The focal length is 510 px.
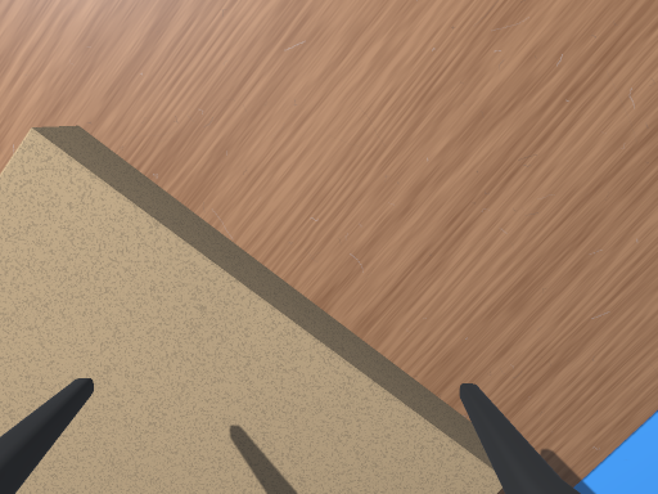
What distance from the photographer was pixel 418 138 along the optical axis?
0.21 metres

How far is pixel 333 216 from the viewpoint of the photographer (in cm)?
21.6

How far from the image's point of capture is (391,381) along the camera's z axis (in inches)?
8.25

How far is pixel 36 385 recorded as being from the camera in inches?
7.54

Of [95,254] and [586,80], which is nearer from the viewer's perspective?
[95,254]

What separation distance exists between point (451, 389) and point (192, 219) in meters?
0.14

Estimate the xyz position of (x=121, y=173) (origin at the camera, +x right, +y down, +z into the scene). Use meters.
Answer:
(-0.078, -0.028, 0.192)

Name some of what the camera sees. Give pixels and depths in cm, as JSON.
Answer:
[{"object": "box", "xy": [193, 351], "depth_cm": 19.0}]

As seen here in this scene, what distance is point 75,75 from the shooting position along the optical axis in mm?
200

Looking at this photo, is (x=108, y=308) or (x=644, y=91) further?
(x=644, y=91)

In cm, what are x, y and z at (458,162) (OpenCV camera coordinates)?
(5.3, -3.5, 21.2)

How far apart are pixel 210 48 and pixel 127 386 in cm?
13.3

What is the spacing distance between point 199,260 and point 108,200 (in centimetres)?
3.7

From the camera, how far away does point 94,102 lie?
0.663 ft

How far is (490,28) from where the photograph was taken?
0.20 metres

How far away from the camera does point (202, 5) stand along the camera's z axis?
195 millimetres

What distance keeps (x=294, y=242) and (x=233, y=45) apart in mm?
82

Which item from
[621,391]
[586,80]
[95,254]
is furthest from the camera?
[621,391]
